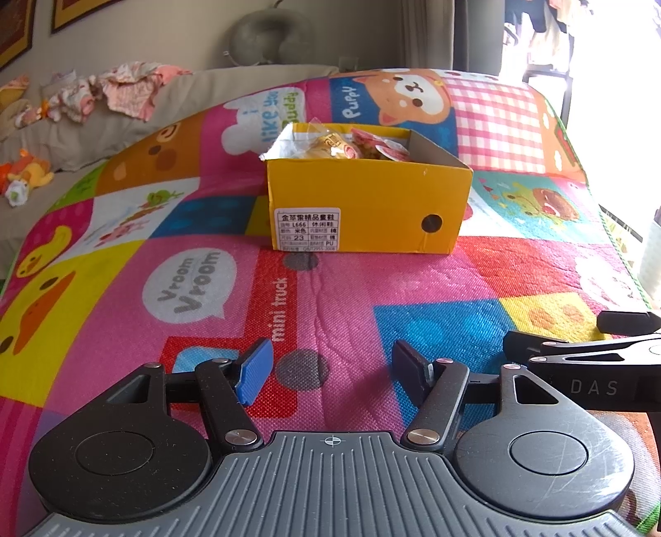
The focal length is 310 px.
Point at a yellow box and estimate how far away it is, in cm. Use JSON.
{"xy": [367, 206], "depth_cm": 22.7}
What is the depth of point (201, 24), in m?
0.872
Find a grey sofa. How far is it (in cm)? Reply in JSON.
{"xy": [206, 91], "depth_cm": 87.8}
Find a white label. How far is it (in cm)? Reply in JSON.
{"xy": [307, 229], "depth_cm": 23.6}
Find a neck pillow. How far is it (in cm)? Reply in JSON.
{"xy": [269, 32], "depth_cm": 90.8}
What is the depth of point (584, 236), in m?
0.320
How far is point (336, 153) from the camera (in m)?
0.271
